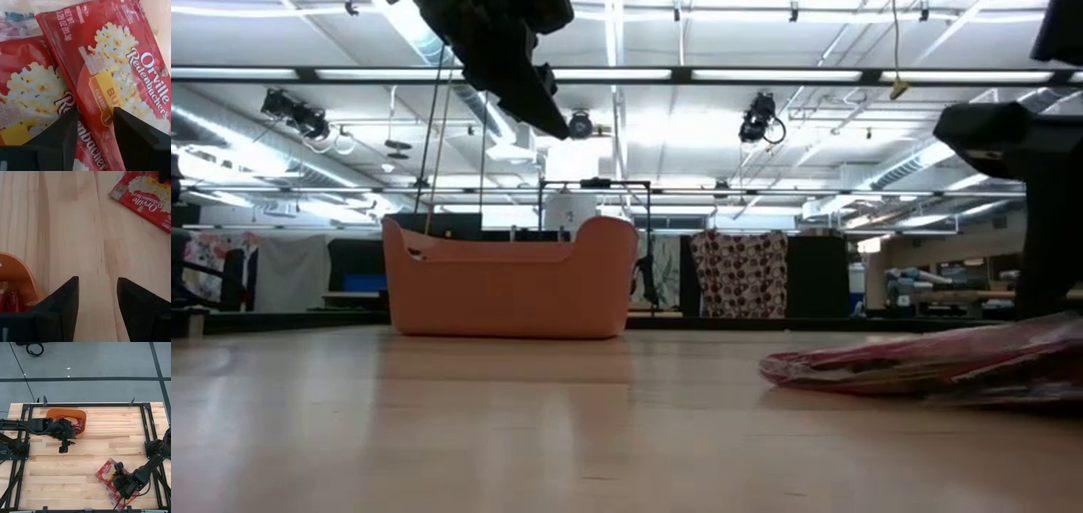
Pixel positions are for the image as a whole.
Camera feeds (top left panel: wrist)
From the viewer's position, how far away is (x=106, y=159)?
0.111 meters

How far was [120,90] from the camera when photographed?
0.117 metres

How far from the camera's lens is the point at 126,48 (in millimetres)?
120

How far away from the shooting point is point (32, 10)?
0.116m

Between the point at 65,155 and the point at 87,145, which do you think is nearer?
the point at 65,155

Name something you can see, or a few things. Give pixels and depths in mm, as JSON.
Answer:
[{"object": "top popcorn bag", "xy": [93, 95], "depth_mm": 108}]

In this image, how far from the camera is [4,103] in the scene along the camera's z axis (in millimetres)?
93

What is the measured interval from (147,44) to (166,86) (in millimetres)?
41

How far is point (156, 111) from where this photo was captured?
13.2 cm

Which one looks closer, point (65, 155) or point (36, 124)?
point (65, 155)

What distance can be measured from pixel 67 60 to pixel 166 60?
4.74 inches

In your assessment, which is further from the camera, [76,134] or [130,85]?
[130,85]

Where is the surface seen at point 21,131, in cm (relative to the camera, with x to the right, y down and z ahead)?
(-4.1, 2.9, 9.7)

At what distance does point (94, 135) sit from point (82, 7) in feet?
0.294

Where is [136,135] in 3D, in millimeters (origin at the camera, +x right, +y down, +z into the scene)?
(23, 23, 71)

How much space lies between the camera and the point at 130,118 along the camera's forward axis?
0.085 m

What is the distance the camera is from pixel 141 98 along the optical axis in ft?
0.410

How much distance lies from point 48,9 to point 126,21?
0.062m
